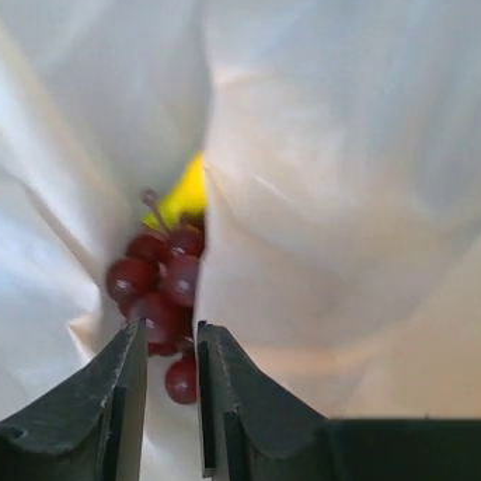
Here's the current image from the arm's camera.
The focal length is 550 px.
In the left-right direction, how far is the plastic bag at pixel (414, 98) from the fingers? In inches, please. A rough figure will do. right: 4 in
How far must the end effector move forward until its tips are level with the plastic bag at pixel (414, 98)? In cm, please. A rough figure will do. 14 cm
